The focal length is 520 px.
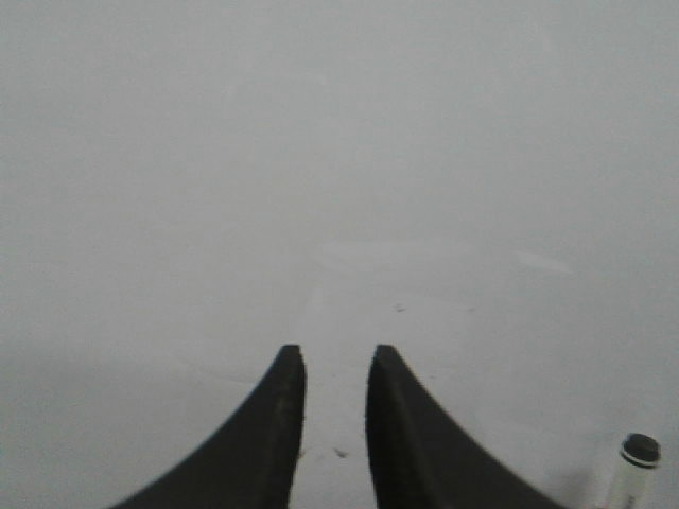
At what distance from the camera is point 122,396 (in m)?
0.25

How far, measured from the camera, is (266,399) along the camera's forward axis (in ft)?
0.28

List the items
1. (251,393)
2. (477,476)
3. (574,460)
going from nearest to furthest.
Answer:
(477,476) < (251,393) < (574,460)

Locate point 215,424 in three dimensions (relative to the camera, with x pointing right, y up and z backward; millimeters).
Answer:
(-59, -91, -251)

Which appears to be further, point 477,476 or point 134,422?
point 134,422

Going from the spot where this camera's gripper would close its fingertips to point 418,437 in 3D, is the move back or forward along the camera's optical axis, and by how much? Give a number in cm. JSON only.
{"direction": "back", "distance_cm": 3.8}

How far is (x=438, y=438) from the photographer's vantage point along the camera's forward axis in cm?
7.8

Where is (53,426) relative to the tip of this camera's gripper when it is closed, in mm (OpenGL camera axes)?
(-136, -59, -134)

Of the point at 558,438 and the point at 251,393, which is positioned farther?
the point at 558,438

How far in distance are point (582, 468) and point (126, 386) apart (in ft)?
0.71

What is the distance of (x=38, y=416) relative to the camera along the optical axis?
0.822ft

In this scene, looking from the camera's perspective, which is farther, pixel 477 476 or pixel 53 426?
pixel 53 426

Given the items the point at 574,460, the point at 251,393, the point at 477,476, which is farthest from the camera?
the point at 574,460

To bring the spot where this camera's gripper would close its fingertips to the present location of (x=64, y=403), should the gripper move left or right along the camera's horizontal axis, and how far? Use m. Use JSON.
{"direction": "left", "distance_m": 0.131}

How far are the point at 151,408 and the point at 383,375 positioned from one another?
0.19 meters

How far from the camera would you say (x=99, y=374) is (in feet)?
0.82

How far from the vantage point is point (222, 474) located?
0.218ft

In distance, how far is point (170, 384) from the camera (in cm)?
25.1

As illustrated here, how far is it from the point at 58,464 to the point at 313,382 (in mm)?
126

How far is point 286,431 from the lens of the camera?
80 millimetres

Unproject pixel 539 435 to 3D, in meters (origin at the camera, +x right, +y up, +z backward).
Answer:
(0.094, -0.095, -0.249)

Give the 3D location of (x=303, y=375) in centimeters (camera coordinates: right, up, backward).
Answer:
(-0.7, -2.6, -9.5)

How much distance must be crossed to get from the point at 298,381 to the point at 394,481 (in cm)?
2.4

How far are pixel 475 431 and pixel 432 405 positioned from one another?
0.18 m

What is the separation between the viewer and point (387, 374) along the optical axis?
3.82 inches

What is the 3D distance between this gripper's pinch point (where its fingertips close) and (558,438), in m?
0.18
